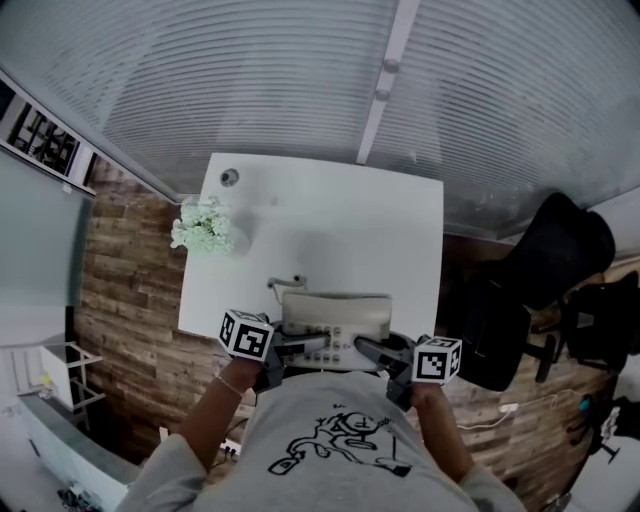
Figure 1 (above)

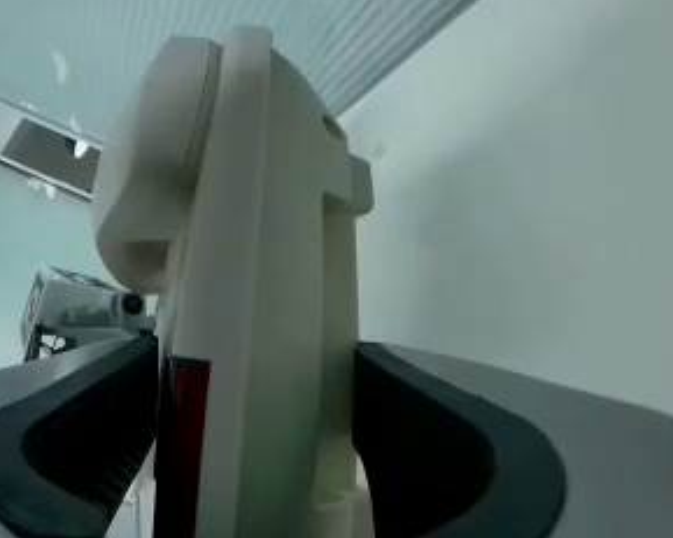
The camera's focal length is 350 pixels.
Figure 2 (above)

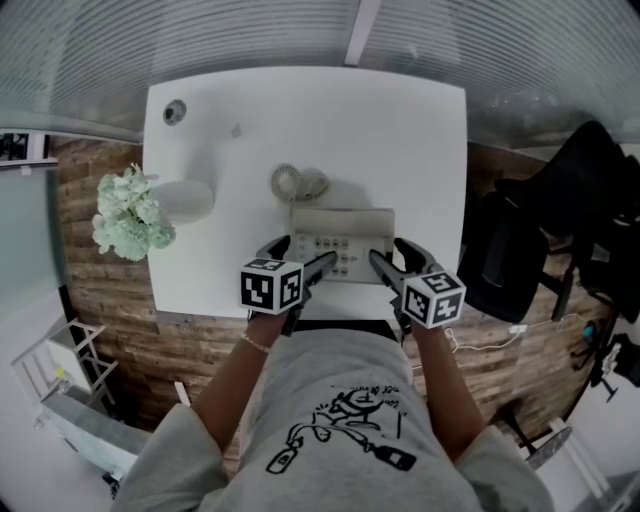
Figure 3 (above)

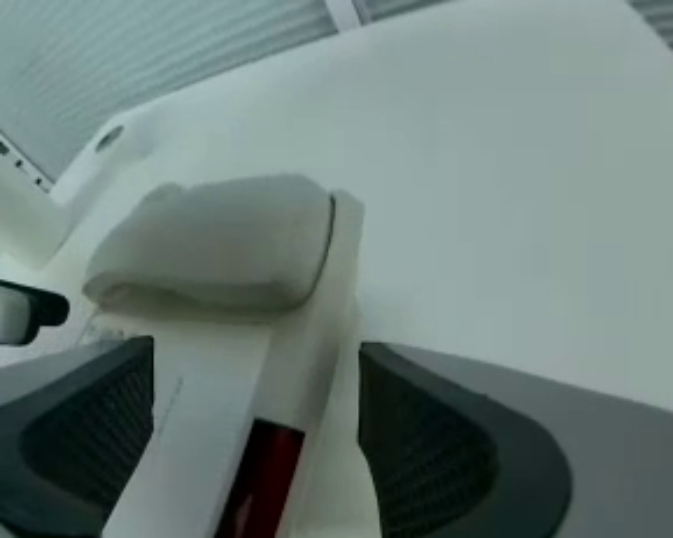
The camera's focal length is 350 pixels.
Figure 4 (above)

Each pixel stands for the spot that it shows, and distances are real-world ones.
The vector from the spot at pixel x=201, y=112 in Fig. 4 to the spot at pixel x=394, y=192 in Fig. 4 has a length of 30 centimeters.
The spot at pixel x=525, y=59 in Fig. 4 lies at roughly 23 centimeters from the camera.
